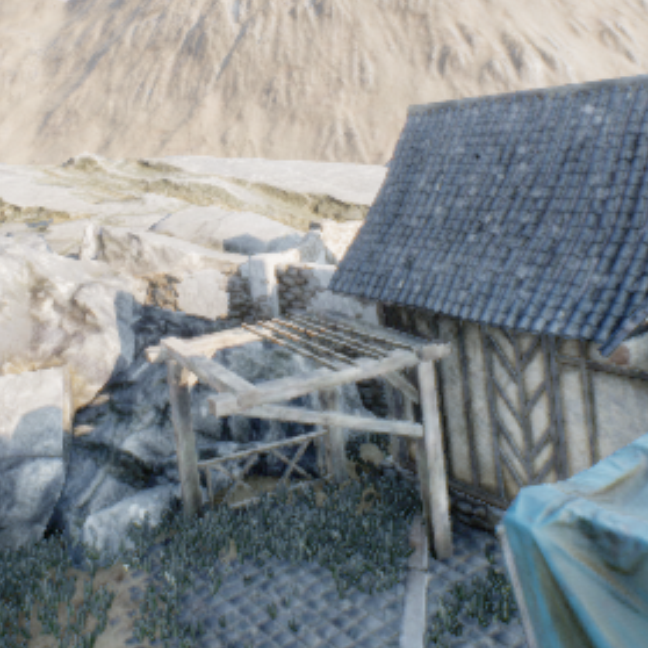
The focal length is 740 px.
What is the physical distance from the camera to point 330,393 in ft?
45.4

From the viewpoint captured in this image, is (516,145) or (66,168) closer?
(516,145)

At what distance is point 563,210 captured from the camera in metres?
11.0

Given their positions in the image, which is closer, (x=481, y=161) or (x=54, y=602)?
(x=54, y=602)

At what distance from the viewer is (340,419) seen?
35.1 feet

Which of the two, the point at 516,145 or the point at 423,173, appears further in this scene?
the point at 423,173

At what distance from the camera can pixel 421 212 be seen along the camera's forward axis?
12.8m

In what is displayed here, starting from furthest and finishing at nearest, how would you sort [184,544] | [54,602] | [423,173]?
[423,173] → [184,544] → [54,602]

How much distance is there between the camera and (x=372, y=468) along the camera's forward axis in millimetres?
14233

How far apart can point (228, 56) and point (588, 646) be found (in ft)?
235

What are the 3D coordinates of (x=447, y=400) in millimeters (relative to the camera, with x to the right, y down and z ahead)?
(1820, 1048, 12626)

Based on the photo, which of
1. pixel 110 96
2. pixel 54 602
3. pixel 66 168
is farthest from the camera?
pixel 110 96

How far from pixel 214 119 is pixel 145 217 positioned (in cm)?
4348

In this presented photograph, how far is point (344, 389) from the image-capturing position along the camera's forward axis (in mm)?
16843

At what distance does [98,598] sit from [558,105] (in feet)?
32.4

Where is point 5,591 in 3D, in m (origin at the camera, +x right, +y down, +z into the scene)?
(-4.71, 3.82, 11.33)

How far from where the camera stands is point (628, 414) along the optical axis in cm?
1036

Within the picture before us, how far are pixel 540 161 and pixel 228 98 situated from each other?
60.3 meters

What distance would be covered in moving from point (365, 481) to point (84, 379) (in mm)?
6020

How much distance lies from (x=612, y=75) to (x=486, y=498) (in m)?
58.9

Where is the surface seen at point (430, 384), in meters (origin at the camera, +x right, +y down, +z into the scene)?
(1.42, 0.73, 11.34)

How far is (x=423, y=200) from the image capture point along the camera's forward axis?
42.2 ft

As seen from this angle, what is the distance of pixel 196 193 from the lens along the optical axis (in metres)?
28.1
